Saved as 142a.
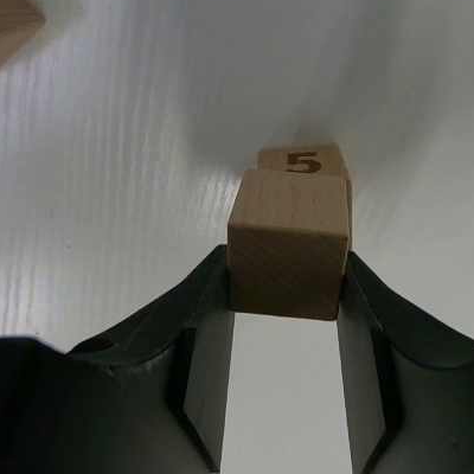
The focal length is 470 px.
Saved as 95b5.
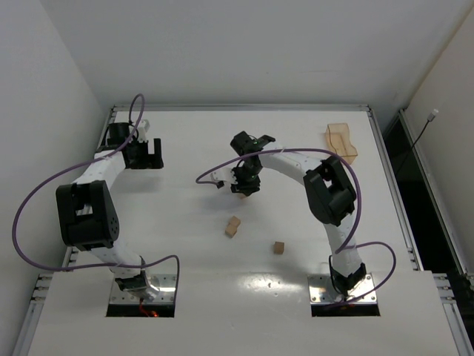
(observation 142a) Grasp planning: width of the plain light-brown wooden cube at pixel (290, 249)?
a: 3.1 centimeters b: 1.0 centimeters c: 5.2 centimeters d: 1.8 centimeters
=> a
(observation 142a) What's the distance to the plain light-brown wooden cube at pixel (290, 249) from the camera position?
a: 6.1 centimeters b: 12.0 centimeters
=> b
